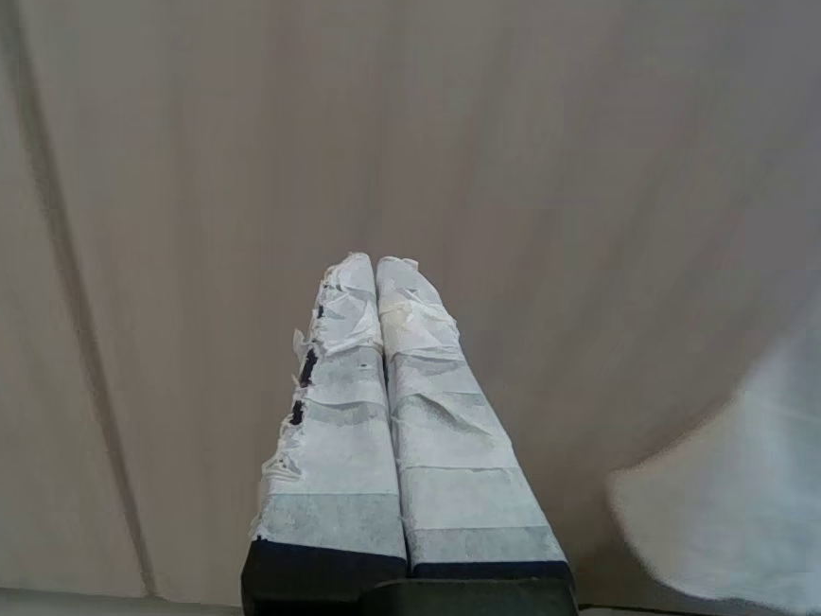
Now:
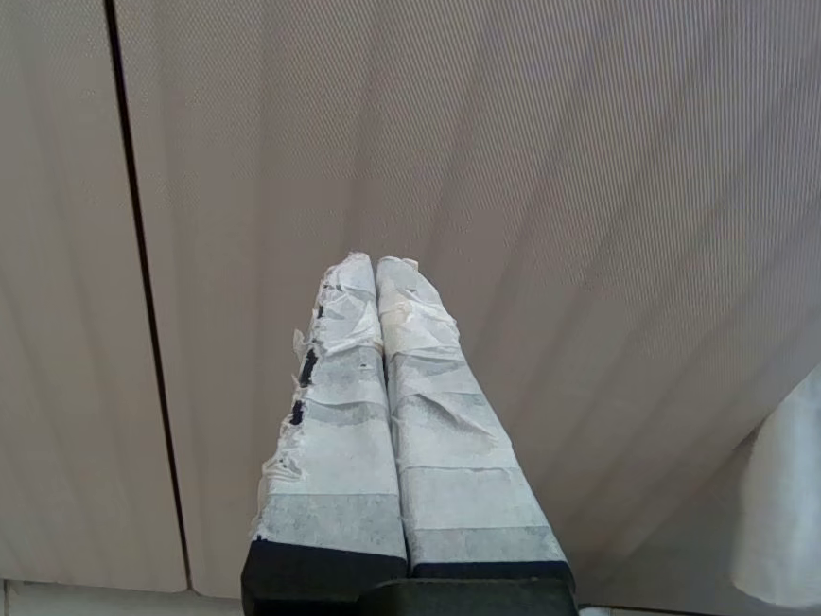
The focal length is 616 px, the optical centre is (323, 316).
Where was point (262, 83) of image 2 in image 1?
[168, 81]
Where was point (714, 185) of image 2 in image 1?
[638, 183]
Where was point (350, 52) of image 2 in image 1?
[253, 48]
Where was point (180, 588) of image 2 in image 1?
[141, 593]
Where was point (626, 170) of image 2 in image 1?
[547, 168]
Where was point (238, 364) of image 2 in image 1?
[177, 367]
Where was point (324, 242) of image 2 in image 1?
[249, 243]
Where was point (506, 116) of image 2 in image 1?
[419, 113]
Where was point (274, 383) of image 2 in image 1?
[215, 386]
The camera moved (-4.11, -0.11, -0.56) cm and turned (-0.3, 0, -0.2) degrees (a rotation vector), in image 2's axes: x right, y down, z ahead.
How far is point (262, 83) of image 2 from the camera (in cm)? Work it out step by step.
Match in image 1: (168, 81)
Lens distortion: small
Corrected for the turn = (168, 81) rotated by (0.3, 0, 0.2) degrees = (169, 77)
Parallax in x = 169 - 262 = -93 px
Pixels from centre = 169 - 323 = -154 px
Depth = (focal length × move right - pixels from centre × move ahead) / parallax = (616 × (-4.11) - (-154) × (-0.56)) / (-93) = (-2531.76 - 86.24) / (-93) = -2618 / (-93) = 28.2 cm
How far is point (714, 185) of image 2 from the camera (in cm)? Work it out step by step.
Match in image 1: (638, 183)
Lens distortion: small
Corrected for the turn = (638, 183) rotated by (0.3, 0, 0.2) degrees = (639, 181)
Parallax in x = 639 - 714 = -75 px
Pixels from centre = 639 - 323 = 316 px
Depth = (focal length × move right - pixels from centre × move ahead) / parallax = (616 × (-4.11) - 316 × (-0.56)) / (-75) = (-2531.76 - (-176.96)) / (-75) = -2354.8 / (-75) = 31.4 cm
